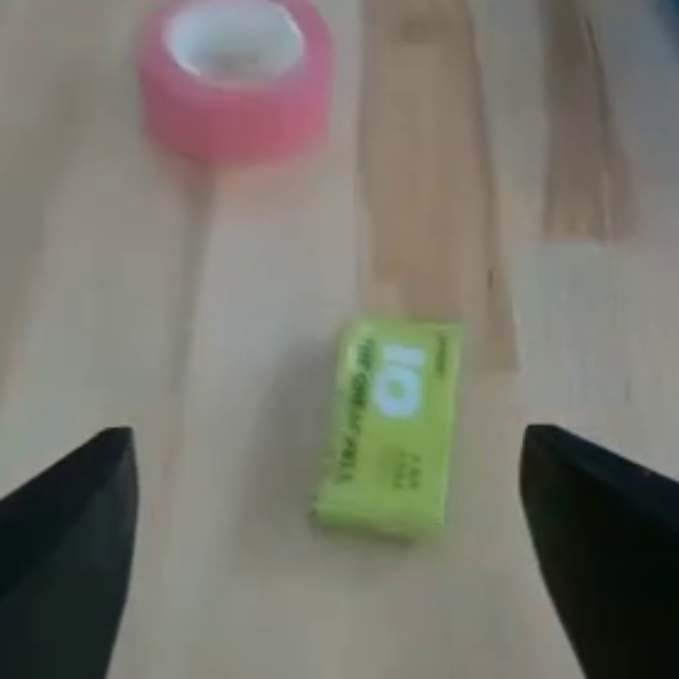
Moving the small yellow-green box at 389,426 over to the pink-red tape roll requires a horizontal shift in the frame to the left.
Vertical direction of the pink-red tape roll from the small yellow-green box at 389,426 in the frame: up
